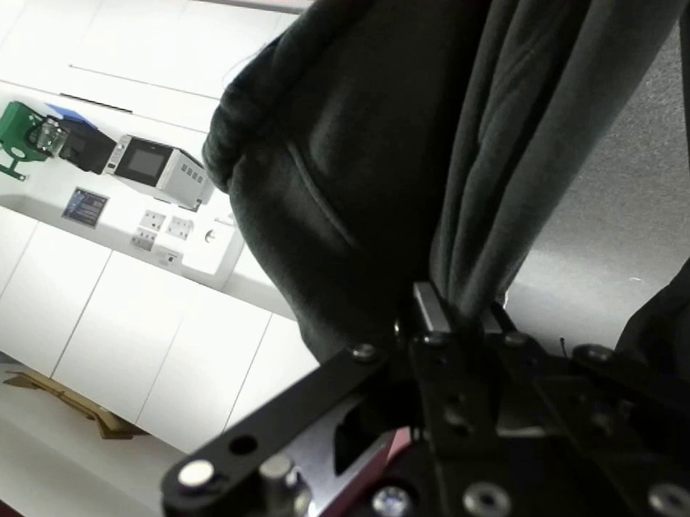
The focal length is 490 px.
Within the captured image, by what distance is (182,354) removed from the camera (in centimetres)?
241.4

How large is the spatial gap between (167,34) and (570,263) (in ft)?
13.193

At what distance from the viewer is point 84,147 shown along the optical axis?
291.5 cm

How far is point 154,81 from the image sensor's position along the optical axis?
2.589m

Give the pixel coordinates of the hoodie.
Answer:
[345, 144]

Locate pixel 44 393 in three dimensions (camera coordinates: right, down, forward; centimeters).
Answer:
(-180.3, 81.1, 298.9)

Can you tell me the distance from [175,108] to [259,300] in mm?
1090

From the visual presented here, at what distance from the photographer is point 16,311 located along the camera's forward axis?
2772 mm

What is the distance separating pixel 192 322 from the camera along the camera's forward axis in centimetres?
245.1

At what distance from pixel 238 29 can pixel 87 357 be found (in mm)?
1860

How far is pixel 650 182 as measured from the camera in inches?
114.04

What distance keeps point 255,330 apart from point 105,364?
83.2 cm

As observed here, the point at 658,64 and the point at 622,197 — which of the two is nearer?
the point at 658,64

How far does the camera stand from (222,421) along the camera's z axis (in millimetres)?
2259

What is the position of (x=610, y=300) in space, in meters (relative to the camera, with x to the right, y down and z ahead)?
(2.963, 0.468, 5.442)

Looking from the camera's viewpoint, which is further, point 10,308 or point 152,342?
point 10,308

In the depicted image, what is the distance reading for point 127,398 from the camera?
2428 mm

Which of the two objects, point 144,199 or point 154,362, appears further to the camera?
point 144,199
